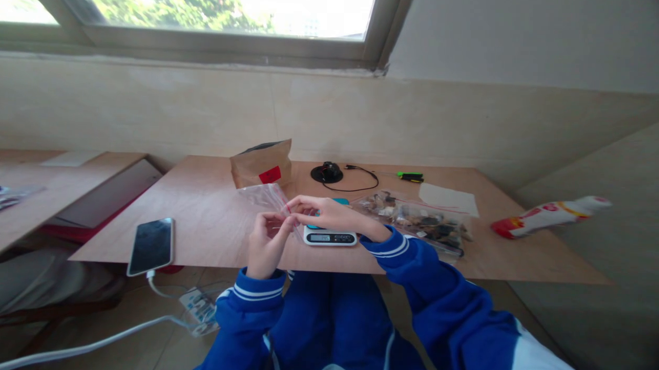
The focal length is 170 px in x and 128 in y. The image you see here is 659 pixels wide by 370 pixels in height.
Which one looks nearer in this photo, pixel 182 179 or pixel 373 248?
pixel 373 248

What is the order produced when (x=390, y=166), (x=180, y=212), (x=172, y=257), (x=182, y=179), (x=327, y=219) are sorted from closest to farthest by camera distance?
(x=327, y=219) < (x=172, y=257) < (x=180, y=212) < (x=182, y=179) < (x=390, y=166)

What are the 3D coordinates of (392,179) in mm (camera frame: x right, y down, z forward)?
(233, -25, 660)

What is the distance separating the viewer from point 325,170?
0.63 meters

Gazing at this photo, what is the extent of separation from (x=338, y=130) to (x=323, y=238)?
1.507 feet

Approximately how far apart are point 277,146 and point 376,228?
1.076 feet

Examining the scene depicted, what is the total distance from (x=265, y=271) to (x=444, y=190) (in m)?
0.66

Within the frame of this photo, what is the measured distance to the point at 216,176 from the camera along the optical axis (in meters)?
0.58

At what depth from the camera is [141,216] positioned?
16.13 inches

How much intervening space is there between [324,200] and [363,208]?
298mm

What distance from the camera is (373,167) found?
2.333 ft

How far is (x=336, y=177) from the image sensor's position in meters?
0.63

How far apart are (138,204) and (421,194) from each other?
0.89 metres

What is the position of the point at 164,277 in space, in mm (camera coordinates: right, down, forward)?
(-816, 608, 739)

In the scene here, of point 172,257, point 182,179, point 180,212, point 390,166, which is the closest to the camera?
point 172,257

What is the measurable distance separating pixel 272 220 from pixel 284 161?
26.0cm

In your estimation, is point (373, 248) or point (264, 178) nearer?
point (373, 248)

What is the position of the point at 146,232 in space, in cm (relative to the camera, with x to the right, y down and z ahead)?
(-45.6, 15.9, 37.2)

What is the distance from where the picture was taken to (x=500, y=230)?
504mm

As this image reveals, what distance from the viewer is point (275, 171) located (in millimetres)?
460

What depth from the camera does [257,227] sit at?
0.810 ft

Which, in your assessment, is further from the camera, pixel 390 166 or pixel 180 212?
pixel 390 166

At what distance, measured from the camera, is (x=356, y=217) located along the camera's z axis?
0.25 meters
